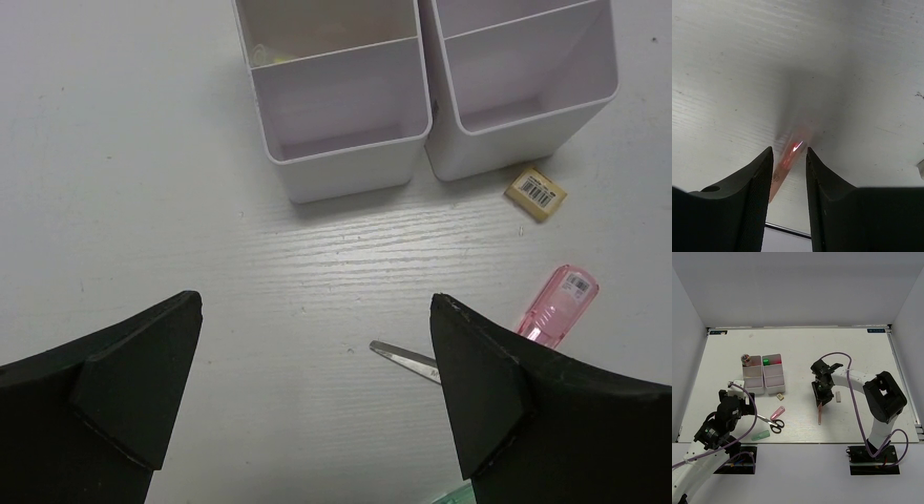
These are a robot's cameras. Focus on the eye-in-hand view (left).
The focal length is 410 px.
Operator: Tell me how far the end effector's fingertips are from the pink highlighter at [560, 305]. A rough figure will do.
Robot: 189 mm
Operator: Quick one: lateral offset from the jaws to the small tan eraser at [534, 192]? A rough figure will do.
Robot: right: 144 mm
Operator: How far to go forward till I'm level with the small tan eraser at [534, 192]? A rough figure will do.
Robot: 128 mm
